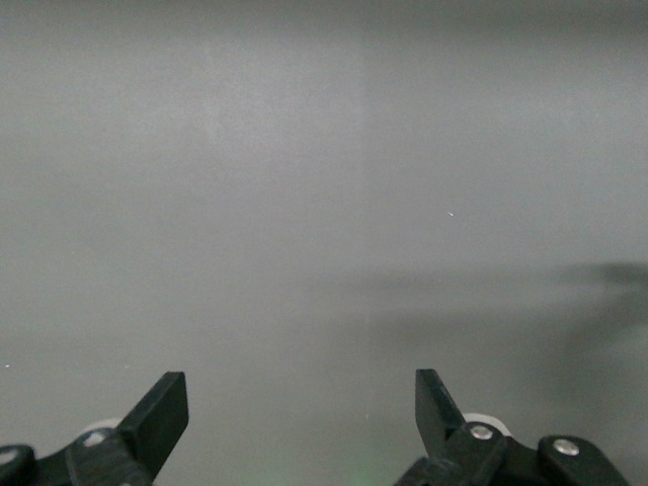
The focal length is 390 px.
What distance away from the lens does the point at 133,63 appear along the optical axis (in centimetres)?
52.8

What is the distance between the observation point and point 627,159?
1.810ft

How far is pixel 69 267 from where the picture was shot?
57.8 centimetres

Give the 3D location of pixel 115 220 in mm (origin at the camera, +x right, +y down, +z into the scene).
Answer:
(-306, -39, 566)

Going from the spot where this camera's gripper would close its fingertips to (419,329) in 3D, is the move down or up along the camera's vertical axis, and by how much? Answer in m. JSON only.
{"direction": "down", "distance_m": 0.063}

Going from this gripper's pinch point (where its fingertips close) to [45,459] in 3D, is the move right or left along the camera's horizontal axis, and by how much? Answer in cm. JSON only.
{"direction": "left", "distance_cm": 6.6}

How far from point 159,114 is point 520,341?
0.63 meters

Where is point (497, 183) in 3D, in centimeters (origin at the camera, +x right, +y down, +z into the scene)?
(24.3, -9.1, 55.7)

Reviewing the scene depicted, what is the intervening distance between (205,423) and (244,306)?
0.687ft

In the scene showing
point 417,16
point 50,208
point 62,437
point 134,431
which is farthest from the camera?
point 62,437

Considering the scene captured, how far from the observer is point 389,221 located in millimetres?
566

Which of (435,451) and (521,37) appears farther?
(521,37)

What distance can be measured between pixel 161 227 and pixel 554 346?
620 mm

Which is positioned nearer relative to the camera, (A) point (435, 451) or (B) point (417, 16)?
(A) point (435, 451)

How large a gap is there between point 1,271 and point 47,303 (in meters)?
0.08

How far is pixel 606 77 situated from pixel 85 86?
2.344 feet

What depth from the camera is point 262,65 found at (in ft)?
1.74

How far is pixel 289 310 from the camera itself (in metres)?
0.59

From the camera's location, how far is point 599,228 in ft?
1.87

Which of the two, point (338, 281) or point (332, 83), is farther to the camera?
point (338, 281)

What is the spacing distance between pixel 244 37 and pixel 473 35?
1.008 ft

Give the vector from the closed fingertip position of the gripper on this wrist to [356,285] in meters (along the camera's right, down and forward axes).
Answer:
(0.054, -0.006, 0.419)

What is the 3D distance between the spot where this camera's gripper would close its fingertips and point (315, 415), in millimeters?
501

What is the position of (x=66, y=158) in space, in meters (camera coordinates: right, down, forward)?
(-0.369, -0.126, 0.550)

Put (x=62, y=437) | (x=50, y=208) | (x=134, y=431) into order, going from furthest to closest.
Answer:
(x=62, y=437) → (x=50, y=208) → (x=134, y=431)

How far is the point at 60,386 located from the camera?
24.12 inches

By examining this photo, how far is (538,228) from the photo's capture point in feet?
1.87
